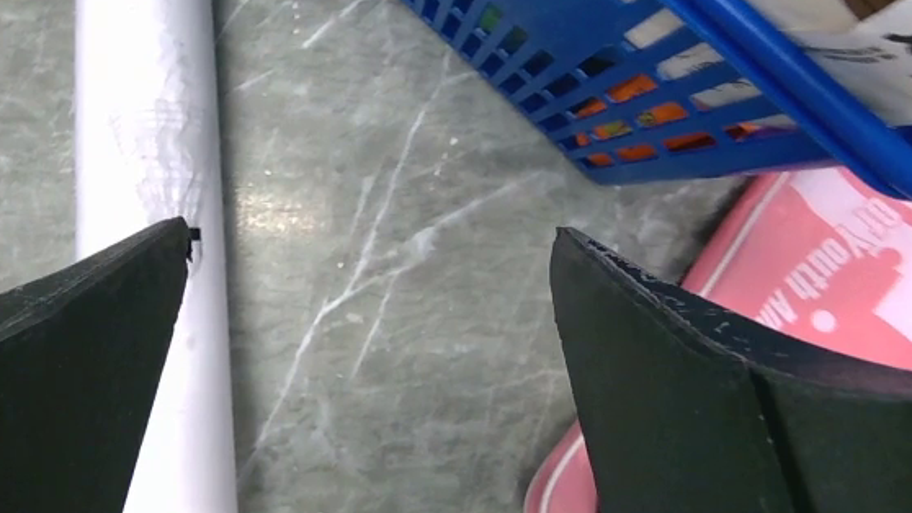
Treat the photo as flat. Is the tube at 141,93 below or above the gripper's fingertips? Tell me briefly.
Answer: The tube at 141,93 appears above the gripper's fingertips in the photo.
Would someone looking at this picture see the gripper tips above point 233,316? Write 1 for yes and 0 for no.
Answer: 1.
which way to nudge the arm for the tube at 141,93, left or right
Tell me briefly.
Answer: Left for the tube at 141,93.
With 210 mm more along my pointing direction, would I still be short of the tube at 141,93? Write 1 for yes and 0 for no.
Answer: 0
